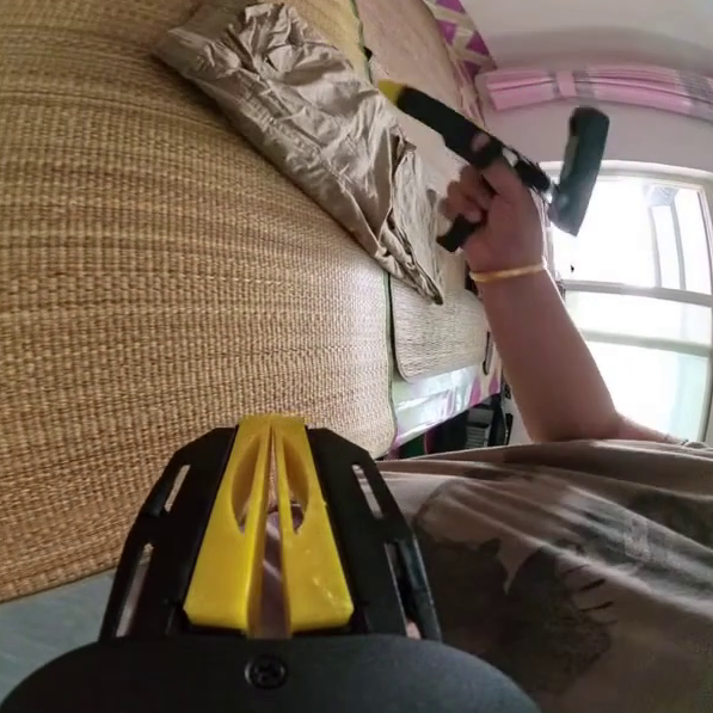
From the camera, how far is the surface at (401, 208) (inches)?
around 29.5 inches
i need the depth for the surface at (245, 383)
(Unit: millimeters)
around 383 millimeters
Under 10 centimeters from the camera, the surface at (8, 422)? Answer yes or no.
no
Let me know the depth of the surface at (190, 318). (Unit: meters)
around 0.321 meters
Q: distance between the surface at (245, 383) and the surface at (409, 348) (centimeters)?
around 47.1 centimeters
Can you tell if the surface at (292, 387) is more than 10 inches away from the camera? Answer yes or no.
yes
